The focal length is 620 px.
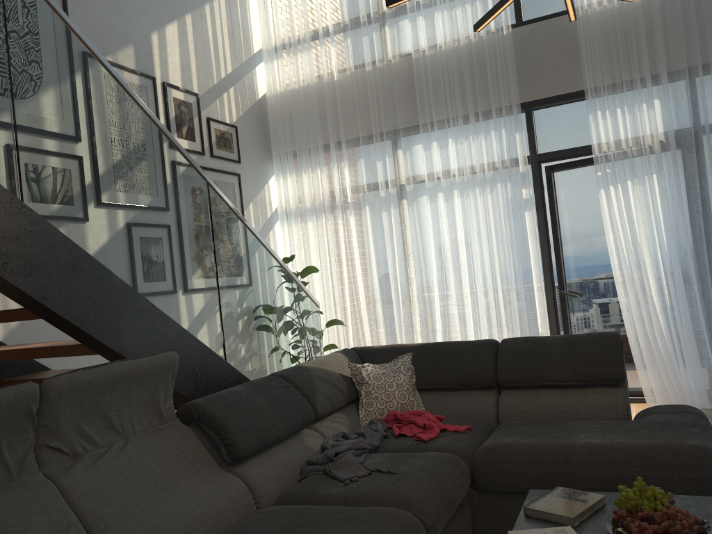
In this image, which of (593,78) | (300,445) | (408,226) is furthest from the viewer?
(408,226)

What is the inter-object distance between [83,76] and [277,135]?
342cm

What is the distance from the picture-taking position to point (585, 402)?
123 inches

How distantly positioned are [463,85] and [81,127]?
3.54 m

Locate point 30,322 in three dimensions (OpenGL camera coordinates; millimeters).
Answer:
(-1794, -305, -3403)

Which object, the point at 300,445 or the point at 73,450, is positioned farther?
the point at 300,445

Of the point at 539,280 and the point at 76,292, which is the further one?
the point at 539,280

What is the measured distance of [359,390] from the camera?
3386 mm

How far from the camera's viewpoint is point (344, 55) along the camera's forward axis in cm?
547

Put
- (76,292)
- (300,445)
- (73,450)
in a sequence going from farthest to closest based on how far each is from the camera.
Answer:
(300,445)
(76,292)
(73,450)

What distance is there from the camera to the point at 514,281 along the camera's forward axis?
4.93 m

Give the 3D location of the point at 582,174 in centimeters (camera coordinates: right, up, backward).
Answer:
(188, 77, -512)

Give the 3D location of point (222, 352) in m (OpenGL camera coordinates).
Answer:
(-0.66, -0.43, -3.05)

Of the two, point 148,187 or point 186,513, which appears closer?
point 186,513

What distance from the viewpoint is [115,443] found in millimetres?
2164

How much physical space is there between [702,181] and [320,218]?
10.0 ft

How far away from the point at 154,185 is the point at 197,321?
25.9 inches

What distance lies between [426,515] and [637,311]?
9.49 feet

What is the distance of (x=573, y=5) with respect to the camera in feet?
6.87

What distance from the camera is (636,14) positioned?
450cm

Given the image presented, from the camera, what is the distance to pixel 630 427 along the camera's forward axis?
272cm

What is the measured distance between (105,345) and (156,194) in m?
0.74

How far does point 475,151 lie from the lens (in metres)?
5.01
